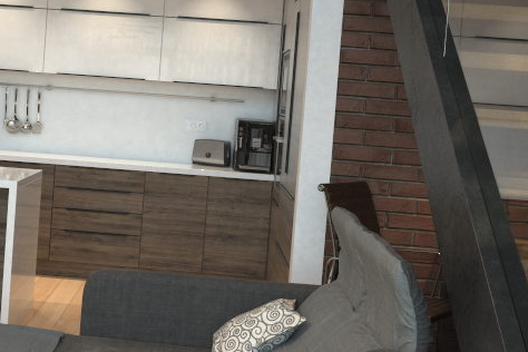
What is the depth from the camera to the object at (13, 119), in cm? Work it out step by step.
Opposite edges: (16, 86), (16, 133)
Physical size parallel to the image plane ≈ 35.4 cm
Size in the image = 133 - 86 = 47 px
Focal length ≈ 990 px
Distance from the camera = focal length · physical size / size in the image = 990 · 35.4 / 47 = 745.7 cm
